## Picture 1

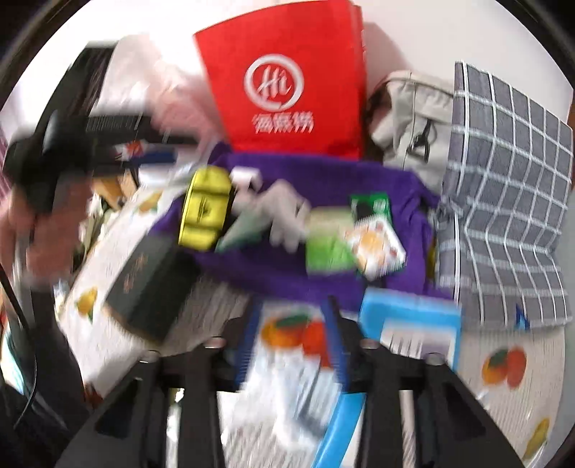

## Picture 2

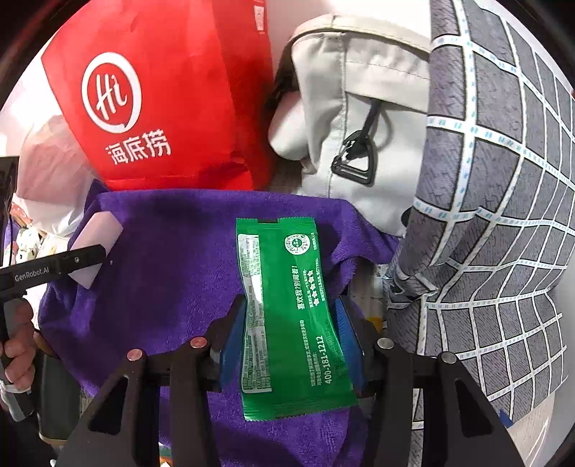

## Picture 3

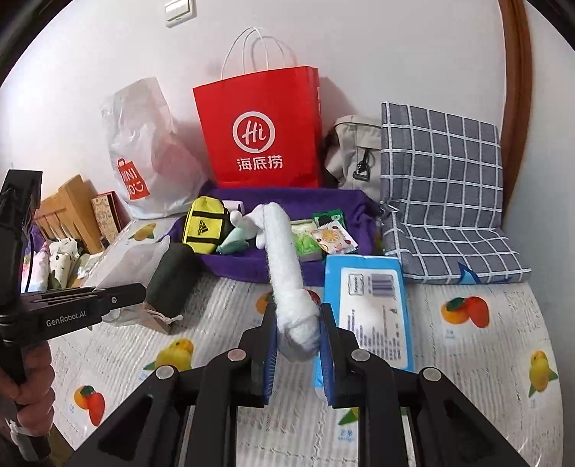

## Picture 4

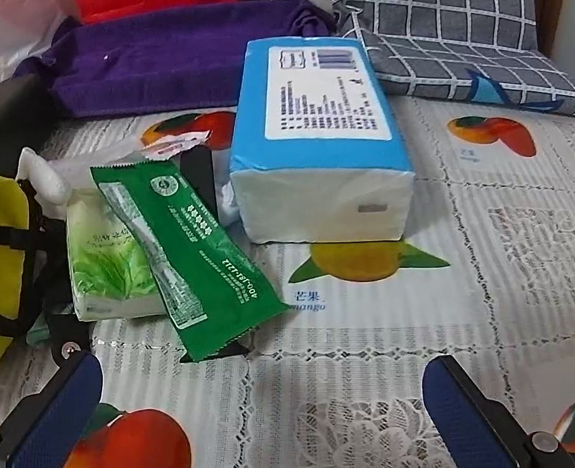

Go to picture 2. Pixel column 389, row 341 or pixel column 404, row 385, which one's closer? Looks like pixel column 404, row 385.
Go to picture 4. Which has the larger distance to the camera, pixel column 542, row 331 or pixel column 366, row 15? Pixel column 366, row 15, it's more distant.
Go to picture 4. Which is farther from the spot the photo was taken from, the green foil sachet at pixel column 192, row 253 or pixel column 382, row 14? That would be pixel column 382, row 14.
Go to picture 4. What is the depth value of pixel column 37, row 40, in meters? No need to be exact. About 0.41 meters from the camera.
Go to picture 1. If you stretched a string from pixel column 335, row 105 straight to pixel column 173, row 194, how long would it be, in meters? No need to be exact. roughly 0.33 meters
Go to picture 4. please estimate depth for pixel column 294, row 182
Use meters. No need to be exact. Approximately 0.18 meters.
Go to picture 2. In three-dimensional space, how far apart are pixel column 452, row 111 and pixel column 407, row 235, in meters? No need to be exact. About 0.07 meters, straight-line.
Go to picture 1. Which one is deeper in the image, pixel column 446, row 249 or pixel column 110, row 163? Looks like pixel column 446, row 249.
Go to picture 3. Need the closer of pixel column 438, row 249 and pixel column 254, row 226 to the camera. That would be pixel column 438, row 249.
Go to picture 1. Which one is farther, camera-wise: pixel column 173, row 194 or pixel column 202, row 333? Pixel column 173, row 194 is the farther one.
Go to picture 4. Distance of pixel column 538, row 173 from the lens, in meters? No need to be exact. Close to 0.25 meters.
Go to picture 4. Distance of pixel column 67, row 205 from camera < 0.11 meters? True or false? False
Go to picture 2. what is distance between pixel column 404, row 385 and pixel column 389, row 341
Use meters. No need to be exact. Roughly 0.02 meters in a straight line.
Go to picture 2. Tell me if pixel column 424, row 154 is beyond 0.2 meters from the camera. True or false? False
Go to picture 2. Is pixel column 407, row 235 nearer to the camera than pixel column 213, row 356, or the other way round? Pixel column 213, row 356 is closer.
